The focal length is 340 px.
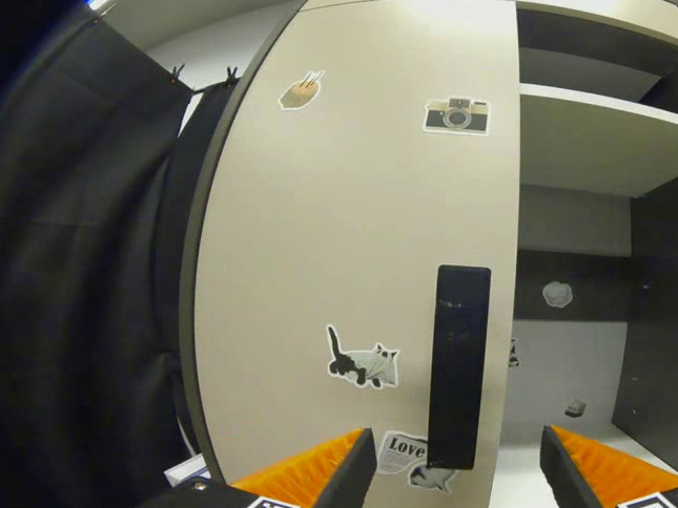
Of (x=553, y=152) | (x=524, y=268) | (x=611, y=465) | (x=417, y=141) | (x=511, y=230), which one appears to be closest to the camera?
(x=611, y=465)

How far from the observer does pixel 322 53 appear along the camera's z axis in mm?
290

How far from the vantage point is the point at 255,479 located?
0.093m

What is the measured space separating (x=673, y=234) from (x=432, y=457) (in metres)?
0.424

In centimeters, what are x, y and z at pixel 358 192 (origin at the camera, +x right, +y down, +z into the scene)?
(1.3, -5.2, 24.9)

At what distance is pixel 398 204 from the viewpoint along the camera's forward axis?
23.7cm

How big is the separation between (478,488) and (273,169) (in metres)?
0.340

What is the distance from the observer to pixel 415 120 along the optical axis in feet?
0.801

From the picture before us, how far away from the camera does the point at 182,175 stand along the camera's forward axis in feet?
2.863

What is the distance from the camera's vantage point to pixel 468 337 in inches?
6.88

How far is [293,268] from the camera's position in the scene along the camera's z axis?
0.844 ft

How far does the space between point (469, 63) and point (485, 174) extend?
13.0 cm

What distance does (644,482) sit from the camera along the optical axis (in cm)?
4.8

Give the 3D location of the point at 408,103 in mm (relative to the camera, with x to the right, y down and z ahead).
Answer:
(47, -141, 249)

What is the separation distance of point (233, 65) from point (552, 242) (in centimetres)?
132.6

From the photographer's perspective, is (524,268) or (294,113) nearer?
(294,113)

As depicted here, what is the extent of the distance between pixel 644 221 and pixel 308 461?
54.8 centimetres

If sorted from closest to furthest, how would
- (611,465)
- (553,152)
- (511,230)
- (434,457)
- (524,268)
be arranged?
(611,465)
(434,457)
(511,230)
(553,152)
(524,268)

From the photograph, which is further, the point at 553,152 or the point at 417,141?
the point at 553,152

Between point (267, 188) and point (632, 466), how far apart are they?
30.4 cm

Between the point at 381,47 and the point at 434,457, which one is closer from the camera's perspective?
the point at 434,457

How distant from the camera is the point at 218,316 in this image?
10.89 inches

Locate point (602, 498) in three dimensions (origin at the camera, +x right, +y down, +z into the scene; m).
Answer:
(0.069, 0.088, 0.052)
